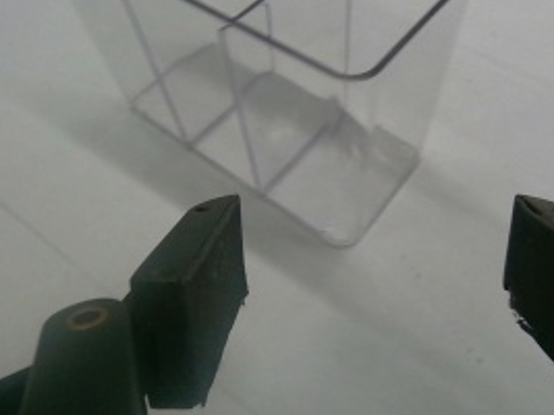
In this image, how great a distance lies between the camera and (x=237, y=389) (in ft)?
0.501

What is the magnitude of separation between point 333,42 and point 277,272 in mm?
130

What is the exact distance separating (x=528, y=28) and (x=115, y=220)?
0.226 meters

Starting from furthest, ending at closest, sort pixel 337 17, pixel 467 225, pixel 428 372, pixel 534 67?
pixel 337 17 > pixel 534 67 > pixel 467 225 > pixel 428 372

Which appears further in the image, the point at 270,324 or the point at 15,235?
the point at 15,235

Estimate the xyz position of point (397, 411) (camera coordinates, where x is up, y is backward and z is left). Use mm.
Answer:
(-66, -143, -39)

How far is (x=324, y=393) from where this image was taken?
0.148 metres

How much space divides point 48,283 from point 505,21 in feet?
0.820

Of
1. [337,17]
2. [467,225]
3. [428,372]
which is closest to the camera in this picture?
[428,372]

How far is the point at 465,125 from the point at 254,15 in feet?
0.426

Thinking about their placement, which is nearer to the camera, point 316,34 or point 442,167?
point 442,167

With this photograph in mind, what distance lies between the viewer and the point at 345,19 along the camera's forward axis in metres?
0.241

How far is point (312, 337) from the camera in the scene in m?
0.158

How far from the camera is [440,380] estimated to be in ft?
0.477

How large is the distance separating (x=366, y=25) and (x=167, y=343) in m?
0.213

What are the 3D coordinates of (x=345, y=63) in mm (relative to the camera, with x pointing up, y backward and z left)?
(73, -225, -35)

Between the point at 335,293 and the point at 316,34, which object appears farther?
the point at 316,34

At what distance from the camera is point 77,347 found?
64 millimetres

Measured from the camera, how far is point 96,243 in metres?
0.187

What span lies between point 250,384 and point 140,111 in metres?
0.134

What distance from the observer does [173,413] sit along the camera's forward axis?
151mm

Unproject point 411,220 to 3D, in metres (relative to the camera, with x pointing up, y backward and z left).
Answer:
(-0.005, -0.176, -0.054)

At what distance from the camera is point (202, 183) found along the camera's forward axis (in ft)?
0.643
